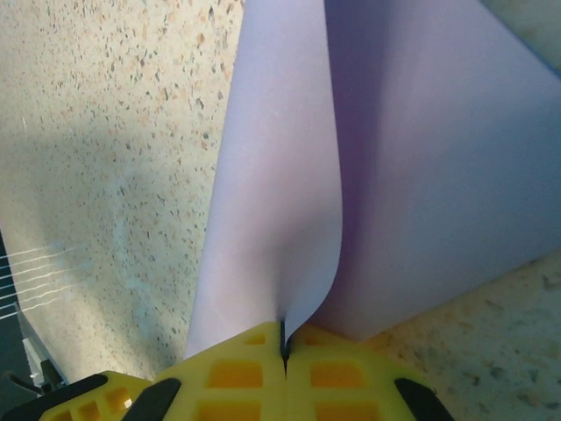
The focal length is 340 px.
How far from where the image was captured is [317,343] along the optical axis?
0.077 metres

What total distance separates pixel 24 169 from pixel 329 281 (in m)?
0.368

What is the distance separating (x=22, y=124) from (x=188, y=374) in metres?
0.334

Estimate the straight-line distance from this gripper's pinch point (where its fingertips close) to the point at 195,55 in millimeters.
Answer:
92

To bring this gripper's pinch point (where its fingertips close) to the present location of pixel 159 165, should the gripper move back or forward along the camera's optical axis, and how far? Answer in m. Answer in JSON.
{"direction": "forward", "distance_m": 0.049}

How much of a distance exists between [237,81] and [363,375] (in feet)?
0.238

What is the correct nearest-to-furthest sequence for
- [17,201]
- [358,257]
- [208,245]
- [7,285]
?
[358,257], [208,245], [17,201], [7,285]

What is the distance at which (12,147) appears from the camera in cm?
34.7

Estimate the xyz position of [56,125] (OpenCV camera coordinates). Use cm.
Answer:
(-15.3, -6.0, 23.0)

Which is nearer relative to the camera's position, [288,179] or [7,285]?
[288,179]

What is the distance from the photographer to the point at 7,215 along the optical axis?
47.5 centimetres

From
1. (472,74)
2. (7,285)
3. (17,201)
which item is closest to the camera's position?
(472,74)

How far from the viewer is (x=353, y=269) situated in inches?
3.06

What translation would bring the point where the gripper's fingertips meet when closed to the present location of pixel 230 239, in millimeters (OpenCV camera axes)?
(-16, -27, 3)

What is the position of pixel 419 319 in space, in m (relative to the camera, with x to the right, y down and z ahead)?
(0.030, 0.023, 0.076)

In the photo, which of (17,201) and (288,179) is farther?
(17,201)

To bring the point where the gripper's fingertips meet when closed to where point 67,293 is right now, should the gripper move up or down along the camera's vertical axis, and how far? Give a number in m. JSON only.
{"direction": "down", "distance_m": 0.039}

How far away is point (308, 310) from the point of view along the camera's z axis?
8.6 cm

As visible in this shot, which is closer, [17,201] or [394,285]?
[394,285]

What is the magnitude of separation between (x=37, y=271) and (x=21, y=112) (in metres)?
0.201

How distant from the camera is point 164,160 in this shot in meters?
0.138

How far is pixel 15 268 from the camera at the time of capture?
53.6 centimetres

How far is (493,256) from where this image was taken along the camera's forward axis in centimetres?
6.2

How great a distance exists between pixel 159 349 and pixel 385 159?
0.555 ft

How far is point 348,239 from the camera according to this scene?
76mm

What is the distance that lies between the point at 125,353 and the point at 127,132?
153mm

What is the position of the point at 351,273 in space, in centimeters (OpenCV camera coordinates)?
(1.6, 1.3, 7.8)
